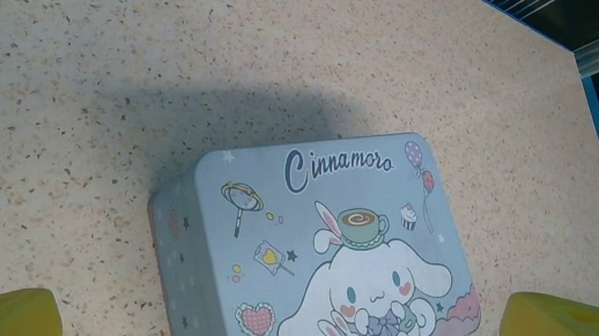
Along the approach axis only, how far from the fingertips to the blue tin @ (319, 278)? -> 10.2 centimetres
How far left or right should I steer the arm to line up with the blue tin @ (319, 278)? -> 2.0 centimetres to the right
